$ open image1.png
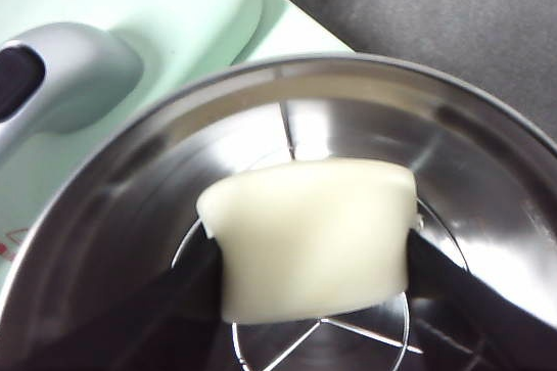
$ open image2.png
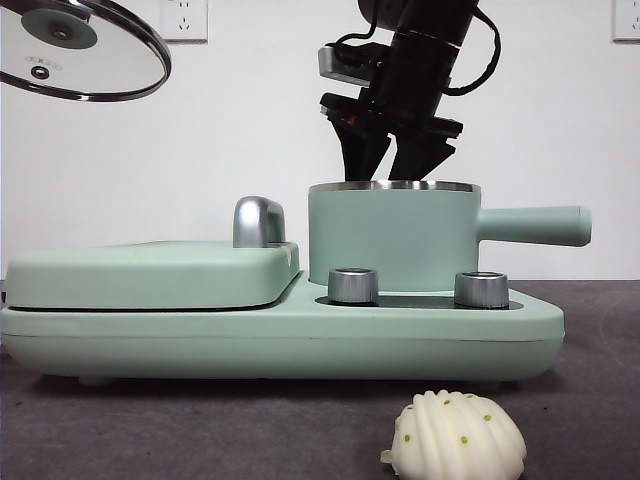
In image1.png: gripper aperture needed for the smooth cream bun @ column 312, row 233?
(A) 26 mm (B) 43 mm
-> B
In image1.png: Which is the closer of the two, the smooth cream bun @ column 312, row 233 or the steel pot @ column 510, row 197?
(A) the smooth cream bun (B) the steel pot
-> A
